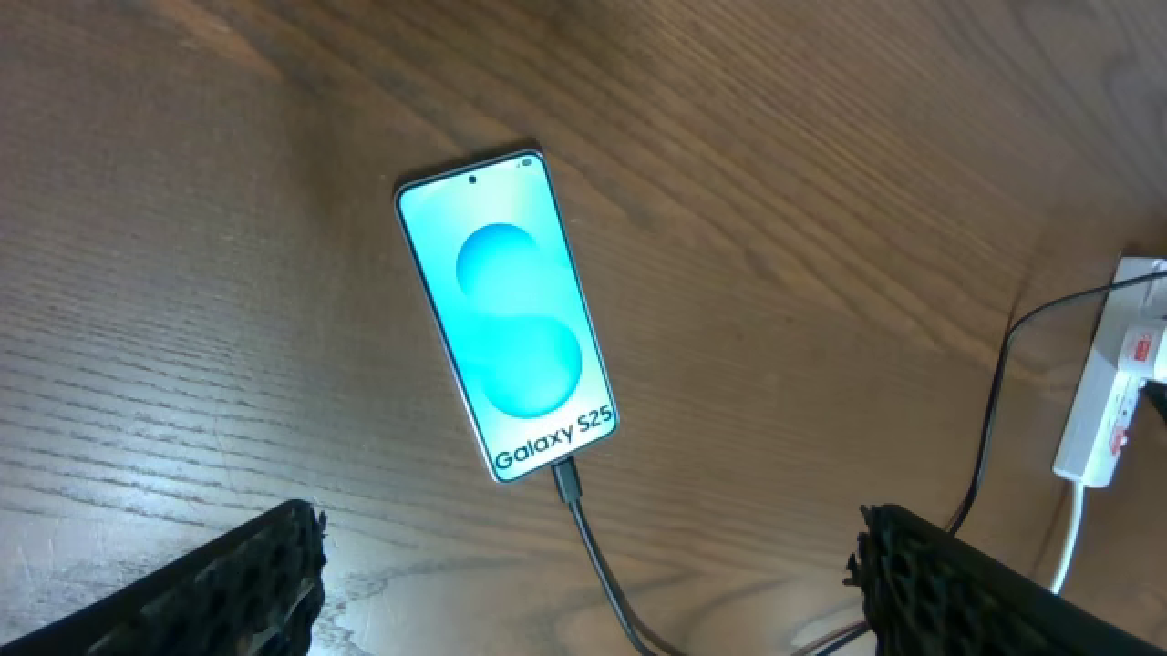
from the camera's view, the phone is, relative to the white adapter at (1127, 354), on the left.
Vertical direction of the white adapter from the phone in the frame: down
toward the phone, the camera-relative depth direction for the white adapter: closer
